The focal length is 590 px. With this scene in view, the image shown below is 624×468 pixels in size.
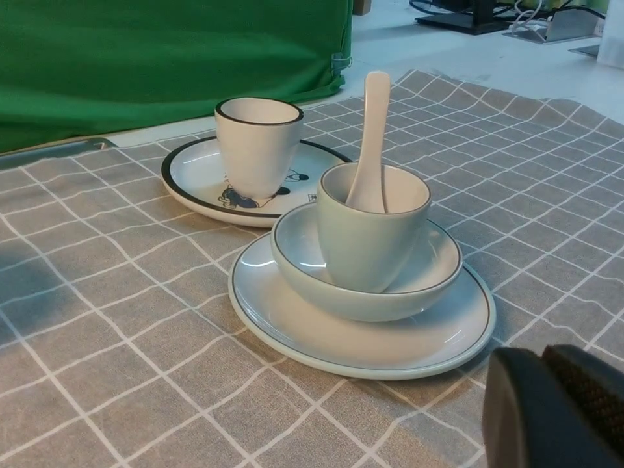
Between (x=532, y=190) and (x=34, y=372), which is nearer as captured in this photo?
(x=34, y=372)

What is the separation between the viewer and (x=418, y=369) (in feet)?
1.111

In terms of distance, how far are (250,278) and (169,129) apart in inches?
13.53

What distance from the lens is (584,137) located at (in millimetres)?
801

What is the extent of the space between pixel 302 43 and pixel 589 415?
780mm

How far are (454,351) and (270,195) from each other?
0.242 m

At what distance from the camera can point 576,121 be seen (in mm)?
846

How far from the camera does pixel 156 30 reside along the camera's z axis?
0.653 m

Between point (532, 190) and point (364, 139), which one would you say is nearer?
point (364, 139)

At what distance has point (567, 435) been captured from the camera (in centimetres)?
8.6

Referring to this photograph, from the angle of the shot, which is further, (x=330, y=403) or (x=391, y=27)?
(x=391, y=27)

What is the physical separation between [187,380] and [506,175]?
456mm

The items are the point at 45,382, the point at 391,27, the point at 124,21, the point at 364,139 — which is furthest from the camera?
the point at 391,27

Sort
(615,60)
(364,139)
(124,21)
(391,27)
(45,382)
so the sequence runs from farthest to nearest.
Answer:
(391,27) → (615,60) → (124,21) → (364,139) → (45,382)

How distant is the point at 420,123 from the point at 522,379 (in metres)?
0.720

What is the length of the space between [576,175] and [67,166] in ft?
1.801

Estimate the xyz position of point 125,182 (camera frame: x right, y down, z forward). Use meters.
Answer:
(-0.174, -0.048, 0.548)

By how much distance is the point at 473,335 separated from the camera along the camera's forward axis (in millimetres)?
378

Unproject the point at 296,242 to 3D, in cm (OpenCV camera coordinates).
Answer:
(-1.1, 0.6, 42.2)

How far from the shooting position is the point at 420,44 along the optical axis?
1.258 metres

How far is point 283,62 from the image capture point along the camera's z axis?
79.9 cm

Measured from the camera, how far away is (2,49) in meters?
0.547

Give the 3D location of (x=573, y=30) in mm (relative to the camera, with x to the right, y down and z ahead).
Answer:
(657, -512, 1494)
